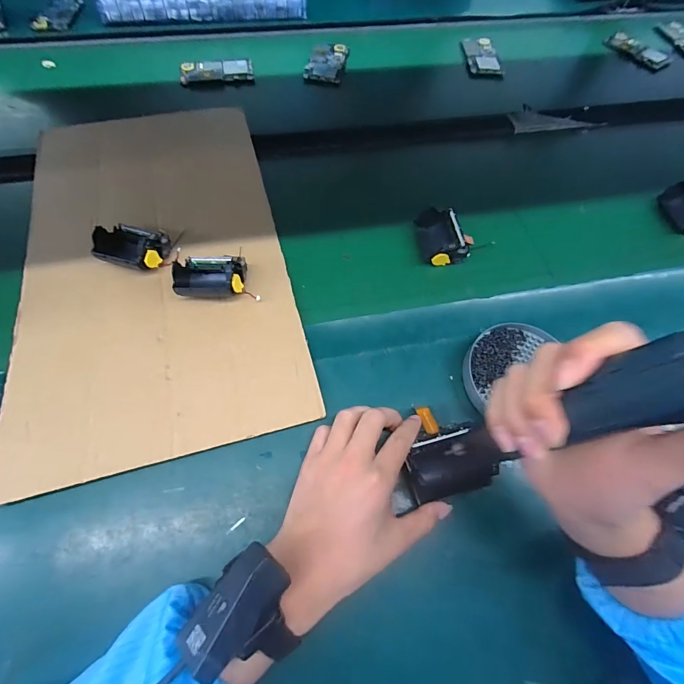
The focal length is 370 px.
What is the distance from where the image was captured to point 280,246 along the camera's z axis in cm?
46.4

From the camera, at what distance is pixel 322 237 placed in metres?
0.49

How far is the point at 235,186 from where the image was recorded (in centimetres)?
50.5

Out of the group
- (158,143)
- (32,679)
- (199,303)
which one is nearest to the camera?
(32,679)

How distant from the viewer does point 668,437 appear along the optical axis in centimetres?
19.2

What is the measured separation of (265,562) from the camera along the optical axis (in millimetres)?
244

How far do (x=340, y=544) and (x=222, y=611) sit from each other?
3.48 inches

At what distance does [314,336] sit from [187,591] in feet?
0.80

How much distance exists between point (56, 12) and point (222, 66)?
0.35 meters

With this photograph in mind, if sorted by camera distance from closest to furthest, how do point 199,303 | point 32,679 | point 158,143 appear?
point 32,679, point 199,303, point 158,143

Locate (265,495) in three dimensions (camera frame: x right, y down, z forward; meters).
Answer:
(-0.071, 0.137, 0.345)

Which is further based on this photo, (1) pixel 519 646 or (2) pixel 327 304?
(2) pixel 327 304

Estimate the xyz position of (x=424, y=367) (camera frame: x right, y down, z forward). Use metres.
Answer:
(0.086, 0.025, 0.407)

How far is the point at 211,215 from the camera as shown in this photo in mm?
480

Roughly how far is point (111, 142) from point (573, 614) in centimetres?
74.6

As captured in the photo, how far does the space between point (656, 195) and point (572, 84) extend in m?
0.63

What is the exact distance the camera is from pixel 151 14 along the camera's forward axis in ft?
2.09

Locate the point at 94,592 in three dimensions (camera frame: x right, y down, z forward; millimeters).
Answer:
(-202, 202, 309)

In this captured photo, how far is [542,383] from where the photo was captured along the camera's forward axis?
20.8 cm

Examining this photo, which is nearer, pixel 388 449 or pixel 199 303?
pixel 388 449

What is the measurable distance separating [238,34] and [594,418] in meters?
0.85

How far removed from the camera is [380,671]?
0.33 meters
